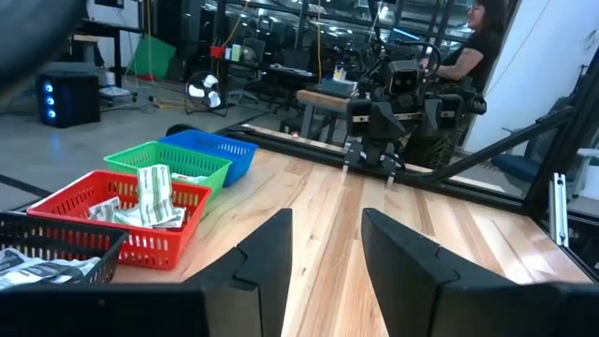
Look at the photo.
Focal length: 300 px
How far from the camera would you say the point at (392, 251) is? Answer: About 80 mm from the camera.
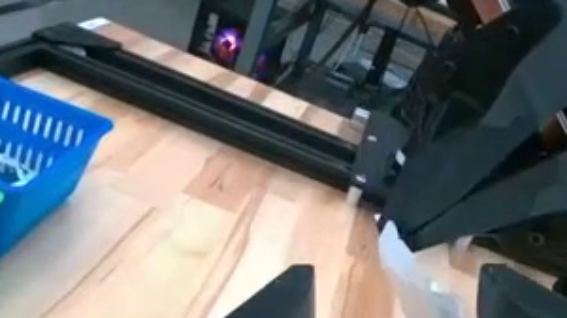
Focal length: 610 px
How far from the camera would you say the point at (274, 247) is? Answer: About 435 mm from the camera.
